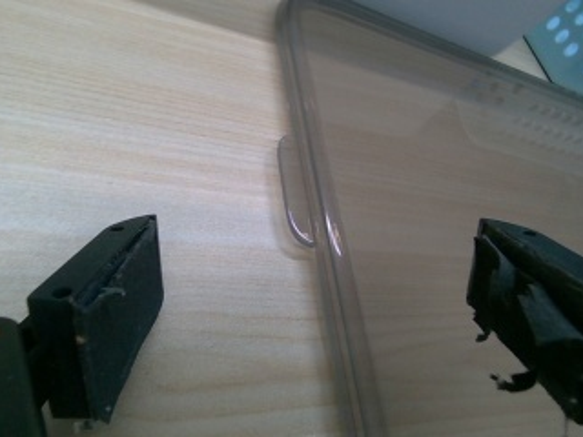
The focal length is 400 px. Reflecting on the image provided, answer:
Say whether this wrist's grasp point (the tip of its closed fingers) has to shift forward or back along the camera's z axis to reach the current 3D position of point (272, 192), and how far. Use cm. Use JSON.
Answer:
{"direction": "forward", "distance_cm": 2.1}

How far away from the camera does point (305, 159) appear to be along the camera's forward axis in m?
0.148

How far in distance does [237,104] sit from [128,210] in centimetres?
6.1

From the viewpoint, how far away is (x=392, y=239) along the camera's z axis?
15.0 cm

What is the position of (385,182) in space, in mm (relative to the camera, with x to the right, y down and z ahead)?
(38, -15, 163)

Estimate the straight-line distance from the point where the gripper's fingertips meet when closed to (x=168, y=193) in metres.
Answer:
0.046

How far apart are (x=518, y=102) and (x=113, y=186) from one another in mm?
260

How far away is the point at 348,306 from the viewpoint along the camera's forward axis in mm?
127

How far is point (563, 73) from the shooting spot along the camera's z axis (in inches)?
11.90

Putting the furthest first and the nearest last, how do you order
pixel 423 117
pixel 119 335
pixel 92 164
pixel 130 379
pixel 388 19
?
pixel 388 19 > pixel 423 117 > pixel 92 164 > pixel 130 379 > pixel 119 335

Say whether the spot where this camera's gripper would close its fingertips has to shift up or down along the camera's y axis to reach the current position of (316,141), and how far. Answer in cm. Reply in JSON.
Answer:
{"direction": "up", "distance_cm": 3.8}

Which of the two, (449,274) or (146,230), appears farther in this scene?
(449,274)

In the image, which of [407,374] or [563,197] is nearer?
[407,374]

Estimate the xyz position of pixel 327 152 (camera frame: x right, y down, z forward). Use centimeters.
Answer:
(1.4, -2.6, 15.6)

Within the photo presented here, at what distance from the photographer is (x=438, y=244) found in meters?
0.161

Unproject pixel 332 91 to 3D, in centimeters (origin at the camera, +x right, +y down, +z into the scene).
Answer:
(1.8, -5.6, 17.6)

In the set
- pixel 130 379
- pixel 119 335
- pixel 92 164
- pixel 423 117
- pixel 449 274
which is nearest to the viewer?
pixel 119 335

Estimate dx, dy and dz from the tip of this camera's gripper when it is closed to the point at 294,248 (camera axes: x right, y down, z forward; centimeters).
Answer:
(-0.6, 0.2, 1.4)

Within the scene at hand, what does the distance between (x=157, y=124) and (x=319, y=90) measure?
0.076m

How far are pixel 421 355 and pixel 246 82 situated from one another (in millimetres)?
118

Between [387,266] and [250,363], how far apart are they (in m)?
0.062

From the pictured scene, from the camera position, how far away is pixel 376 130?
17.7 cm

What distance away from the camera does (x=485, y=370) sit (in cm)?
14.1

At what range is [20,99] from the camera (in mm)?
110

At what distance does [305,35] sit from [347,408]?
0.159 meters

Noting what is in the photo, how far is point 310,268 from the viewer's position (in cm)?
12.7

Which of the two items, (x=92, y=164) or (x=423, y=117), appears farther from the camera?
(x=423, y=117)
